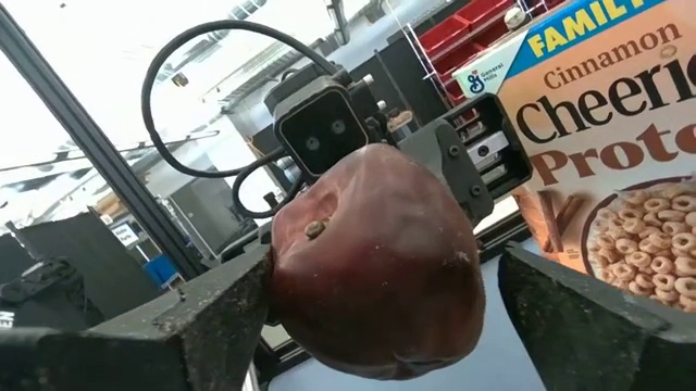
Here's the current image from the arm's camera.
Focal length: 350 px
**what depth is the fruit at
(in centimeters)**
about 8.4 centimeters

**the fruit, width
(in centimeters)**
about 5.7 centimeters

